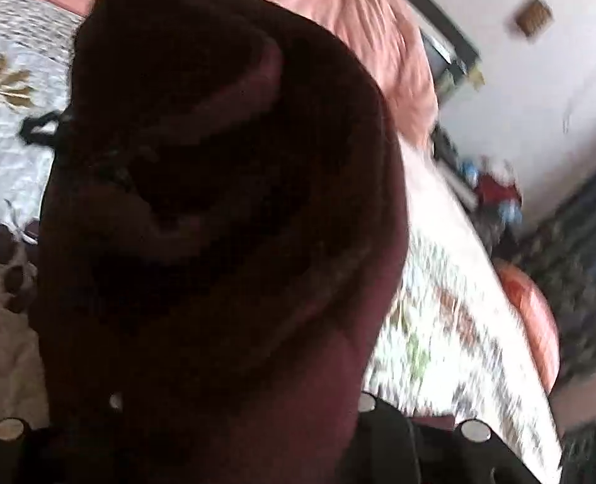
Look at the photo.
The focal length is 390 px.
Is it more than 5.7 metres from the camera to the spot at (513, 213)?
No
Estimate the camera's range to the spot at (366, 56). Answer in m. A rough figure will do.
1.3 metres
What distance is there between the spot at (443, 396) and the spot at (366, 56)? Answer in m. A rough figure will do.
1.2 metres
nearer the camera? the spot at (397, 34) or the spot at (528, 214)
The spot at (397, 34)
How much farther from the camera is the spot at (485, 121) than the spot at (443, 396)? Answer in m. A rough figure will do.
1.7 metres
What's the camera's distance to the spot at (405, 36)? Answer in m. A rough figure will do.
1.4 metres
